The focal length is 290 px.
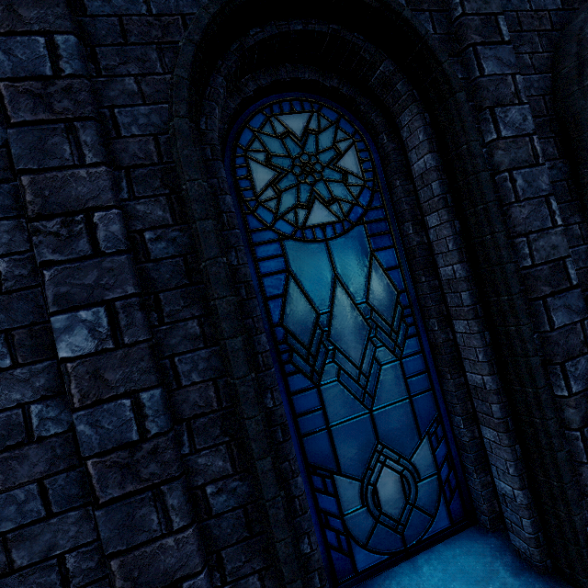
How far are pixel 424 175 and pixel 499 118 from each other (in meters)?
0.75

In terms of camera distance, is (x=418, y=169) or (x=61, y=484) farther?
(x=418, y=169)

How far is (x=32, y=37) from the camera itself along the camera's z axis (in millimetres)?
1535

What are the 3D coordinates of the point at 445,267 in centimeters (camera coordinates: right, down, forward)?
(109, -19, 212)

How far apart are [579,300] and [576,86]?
1.64m

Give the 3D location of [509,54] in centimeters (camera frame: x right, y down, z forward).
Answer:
(166, -184, 226)

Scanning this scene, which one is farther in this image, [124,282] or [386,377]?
[386,377]

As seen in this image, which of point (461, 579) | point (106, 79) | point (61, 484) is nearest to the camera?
point (61, 484)

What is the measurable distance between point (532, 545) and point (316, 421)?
5.36 ft

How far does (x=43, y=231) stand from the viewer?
1.47 meters

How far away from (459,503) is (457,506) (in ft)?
0.10

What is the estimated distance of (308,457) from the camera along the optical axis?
7.01 feet

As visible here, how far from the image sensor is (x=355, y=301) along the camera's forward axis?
2.32 m

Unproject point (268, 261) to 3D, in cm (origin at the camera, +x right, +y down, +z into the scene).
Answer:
(-19, -24, 219)

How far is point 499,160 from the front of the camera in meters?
2.18

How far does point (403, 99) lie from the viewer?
2.07m

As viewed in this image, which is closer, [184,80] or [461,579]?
[184,80]

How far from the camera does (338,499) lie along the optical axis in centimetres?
216

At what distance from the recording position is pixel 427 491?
2.32m

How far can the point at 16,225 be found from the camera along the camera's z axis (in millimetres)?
1508

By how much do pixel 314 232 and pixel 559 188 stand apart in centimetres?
201

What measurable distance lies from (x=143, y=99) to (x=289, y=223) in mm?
1160

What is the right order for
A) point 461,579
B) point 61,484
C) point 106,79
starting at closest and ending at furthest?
point 61,484, point 106,79, point 461,579
